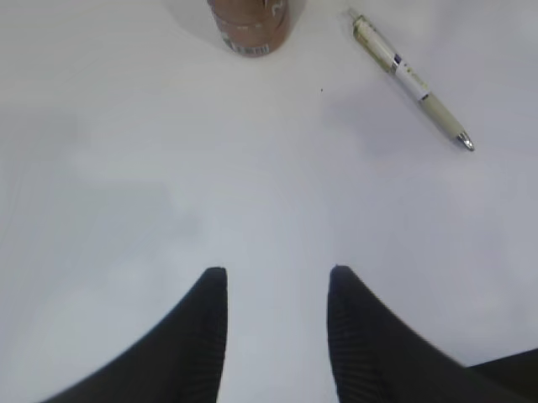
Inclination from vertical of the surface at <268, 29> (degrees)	1
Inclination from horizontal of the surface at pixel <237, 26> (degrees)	89
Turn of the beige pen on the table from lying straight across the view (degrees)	52
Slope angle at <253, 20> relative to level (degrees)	88
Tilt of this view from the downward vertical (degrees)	7
